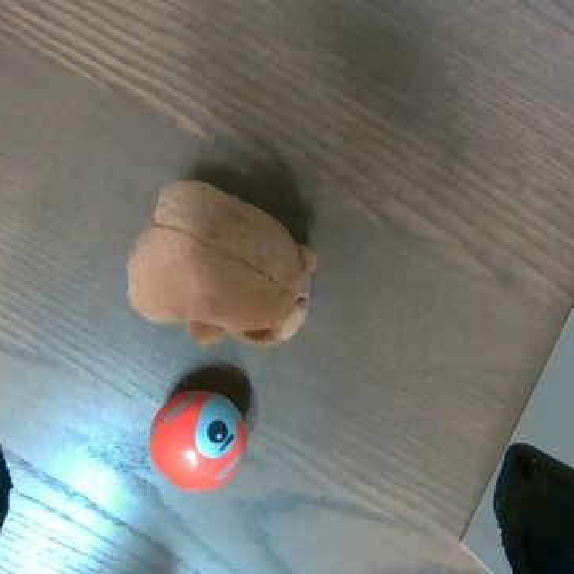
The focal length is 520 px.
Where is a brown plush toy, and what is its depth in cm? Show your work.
Location: (220, 268)
Edges: (142, 233), (305, 315)
Span in the image = sqrt((305 - 142)**2 + (315 - 233)**2) = 182 px
Actual span ~ 10.1 cm
Distance = focal length * actual span / span in the image = 520 * 10.1 / 182 = 28.9 cm
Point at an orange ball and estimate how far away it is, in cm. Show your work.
Location: (200, 429)
Edges: (198, 391), (198, 488)
Span in the image = 488 - 391 = 97 px
Actual span ~ 5.5 cm
Distance = focal length * actual span / span in the image = 520 * 5.5 / 97 = 29.5 cm
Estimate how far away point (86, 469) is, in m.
0.341
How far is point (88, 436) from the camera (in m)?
0.342
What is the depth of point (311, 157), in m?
0.359
